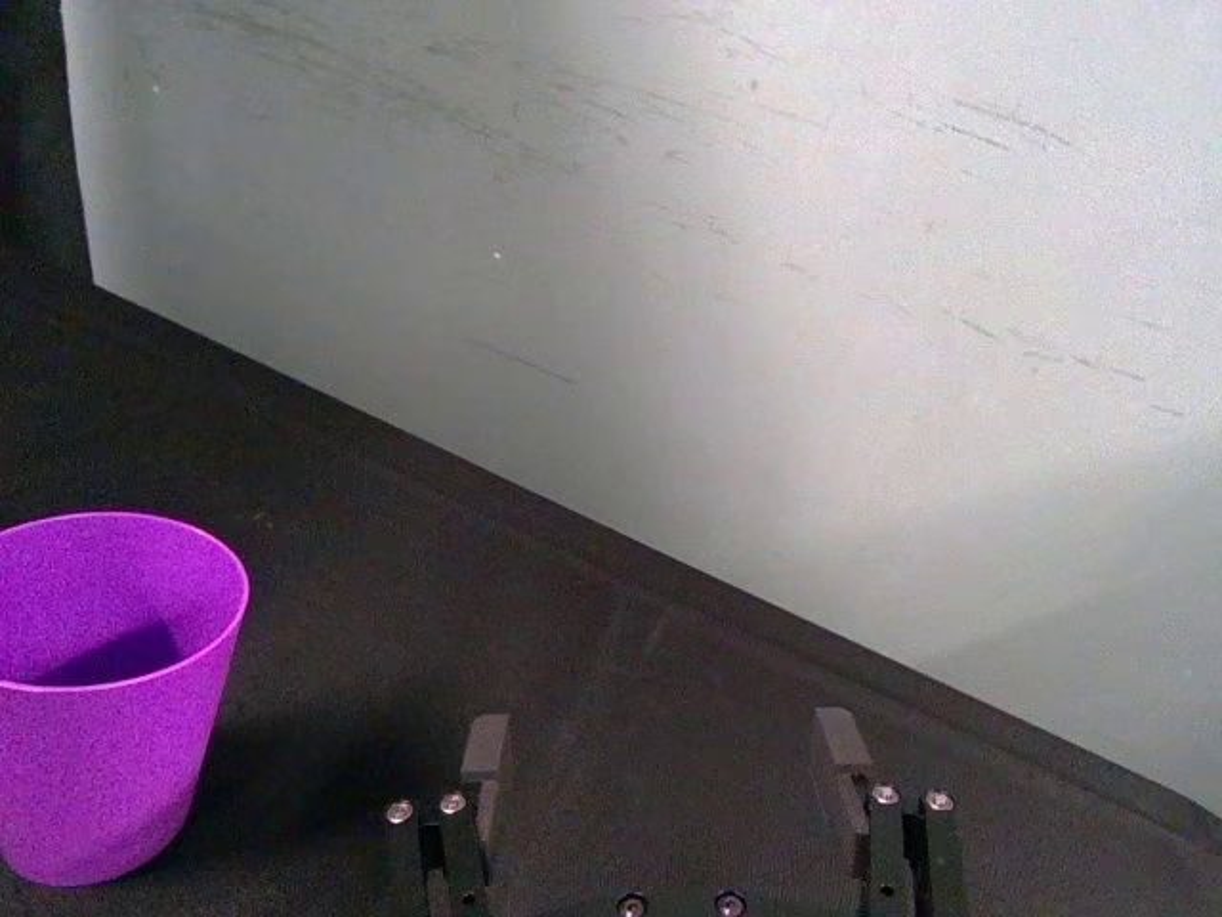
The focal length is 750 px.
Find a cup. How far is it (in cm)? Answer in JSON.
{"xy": [107, 688], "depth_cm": 16.0}
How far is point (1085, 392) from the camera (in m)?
0.600
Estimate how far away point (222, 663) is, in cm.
19.0
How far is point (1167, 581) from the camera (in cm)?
63.2
